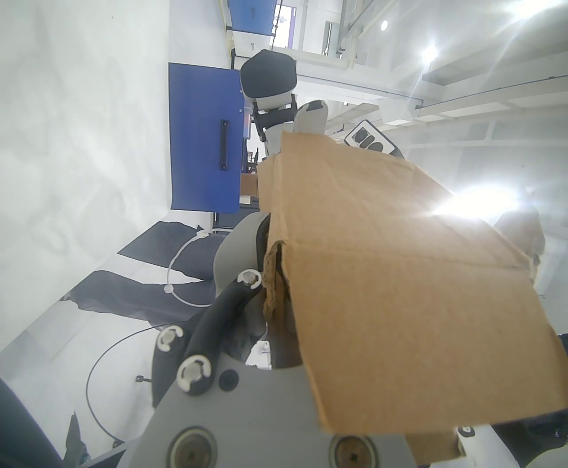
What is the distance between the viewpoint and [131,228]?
375 mm

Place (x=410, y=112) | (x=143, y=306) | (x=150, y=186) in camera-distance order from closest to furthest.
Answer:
(x=150, y=186) → (x=143, y=306) → (x=410, y=112)

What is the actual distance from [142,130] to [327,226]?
453mm

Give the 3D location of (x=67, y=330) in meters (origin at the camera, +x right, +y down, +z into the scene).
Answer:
(-1.064, 0.495, 1.010)

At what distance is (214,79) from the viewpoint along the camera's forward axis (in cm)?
55.7

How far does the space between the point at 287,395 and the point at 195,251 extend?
883 mm

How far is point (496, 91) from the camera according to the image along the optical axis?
325.3cm

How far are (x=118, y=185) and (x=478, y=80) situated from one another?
5.991 metres

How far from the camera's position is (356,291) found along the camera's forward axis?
0.063 m

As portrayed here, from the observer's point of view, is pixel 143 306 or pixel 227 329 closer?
pixel 227 329

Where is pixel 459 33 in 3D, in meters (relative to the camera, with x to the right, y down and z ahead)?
(3.246, -3.533, 3.276)

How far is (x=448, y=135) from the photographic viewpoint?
4531 millimetres

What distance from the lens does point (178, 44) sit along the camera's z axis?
211.3cm

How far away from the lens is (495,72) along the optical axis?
130.92 inches

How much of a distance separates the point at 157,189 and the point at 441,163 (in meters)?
6.157

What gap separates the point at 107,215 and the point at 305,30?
6789 millimetres

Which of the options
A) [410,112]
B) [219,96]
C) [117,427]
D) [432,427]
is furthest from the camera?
[410,112]

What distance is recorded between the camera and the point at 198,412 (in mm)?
52

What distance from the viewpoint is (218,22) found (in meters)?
3.484

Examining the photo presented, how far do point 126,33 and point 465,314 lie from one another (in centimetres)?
50.6

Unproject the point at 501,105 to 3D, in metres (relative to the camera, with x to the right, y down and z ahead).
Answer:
(3.920, -2.225, 3.299)

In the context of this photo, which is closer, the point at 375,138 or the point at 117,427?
the point at 375,138

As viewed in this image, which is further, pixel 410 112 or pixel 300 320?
pixel 410 112
